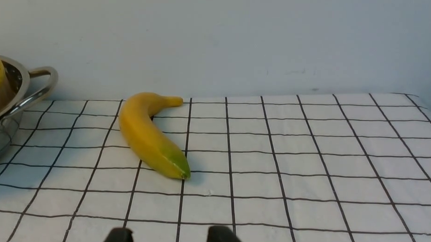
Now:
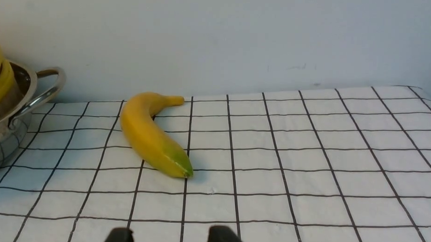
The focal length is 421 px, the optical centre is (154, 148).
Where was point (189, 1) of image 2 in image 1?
[191, 2]
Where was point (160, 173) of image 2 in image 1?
[157, 174]
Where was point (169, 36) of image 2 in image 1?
[170, 38]
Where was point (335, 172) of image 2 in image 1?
[331, 177]
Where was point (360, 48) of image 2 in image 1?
[359, 54]
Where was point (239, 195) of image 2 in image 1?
[235, 198]
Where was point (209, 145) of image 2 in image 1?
[207, 147]
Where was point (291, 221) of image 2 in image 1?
[287, 225]
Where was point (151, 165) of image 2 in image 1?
[148, 165]
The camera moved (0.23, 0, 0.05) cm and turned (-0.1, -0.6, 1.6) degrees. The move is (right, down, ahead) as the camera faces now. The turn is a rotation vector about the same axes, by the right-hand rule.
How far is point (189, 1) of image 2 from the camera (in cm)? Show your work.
Match in image 1: (191, 2)
Lens distortion: small
Corrected for the turn = (191, 2) rotated by (0.1, 0.6, -1.6) degrees = (191, 0)
Parallax in x = 191 − 189 = 2 px, too small to triangulate
Depth ≈ 52.0 cm
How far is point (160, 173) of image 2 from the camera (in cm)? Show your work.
Match in image 1: (157, 174)
Lens distortion: small
Corrected for the turn = (157, 174) rotated by (0.1, 0.6, -1.6) degrees = (162, 173)
Parallax in x = 162 − 160 = 2 px, too small to triangulate
Depth ≈ 43.9 cm
